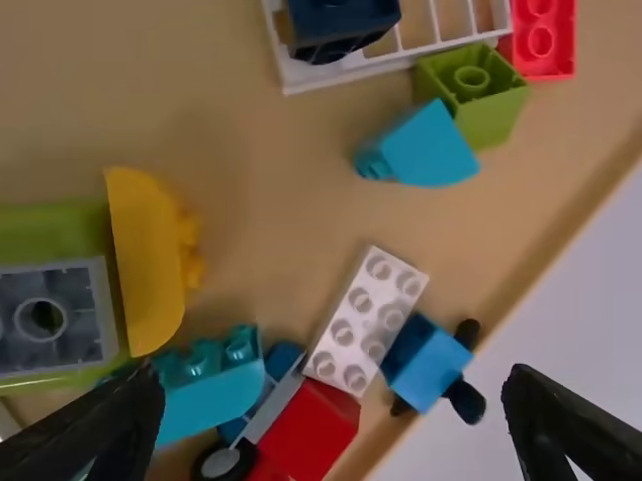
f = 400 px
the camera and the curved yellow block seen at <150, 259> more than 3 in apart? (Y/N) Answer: Y.
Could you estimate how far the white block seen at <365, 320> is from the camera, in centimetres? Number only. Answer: 17.2
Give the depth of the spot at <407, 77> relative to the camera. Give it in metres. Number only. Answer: 0.169
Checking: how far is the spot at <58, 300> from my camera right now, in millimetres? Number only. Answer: 114
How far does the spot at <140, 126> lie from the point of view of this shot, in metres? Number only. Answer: 0.154
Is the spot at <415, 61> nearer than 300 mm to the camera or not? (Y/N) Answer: Y.
